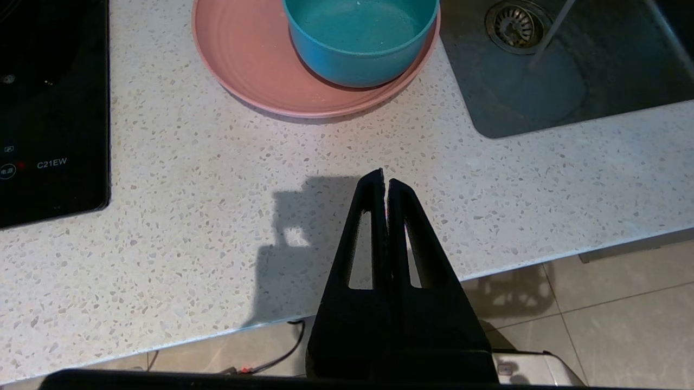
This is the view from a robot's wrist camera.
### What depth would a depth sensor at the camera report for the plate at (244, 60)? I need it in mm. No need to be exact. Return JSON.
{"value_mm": 291}

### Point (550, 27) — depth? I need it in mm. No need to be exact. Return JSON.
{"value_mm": 315}

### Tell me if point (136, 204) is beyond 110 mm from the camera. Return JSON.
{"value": true}

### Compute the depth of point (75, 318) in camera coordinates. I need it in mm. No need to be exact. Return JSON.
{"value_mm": 240}

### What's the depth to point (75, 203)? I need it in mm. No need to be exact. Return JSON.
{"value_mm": 258}

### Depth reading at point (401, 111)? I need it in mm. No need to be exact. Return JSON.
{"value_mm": 287}

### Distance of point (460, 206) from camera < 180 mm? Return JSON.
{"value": false}

